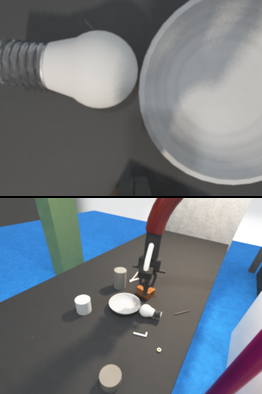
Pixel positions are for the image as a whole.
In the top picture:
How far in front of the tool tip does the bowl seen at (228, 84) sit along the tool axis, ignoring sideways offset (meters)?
0.038 m.
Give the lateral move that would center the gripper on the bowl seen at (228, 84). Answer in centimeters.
Right: 6.1 cm.
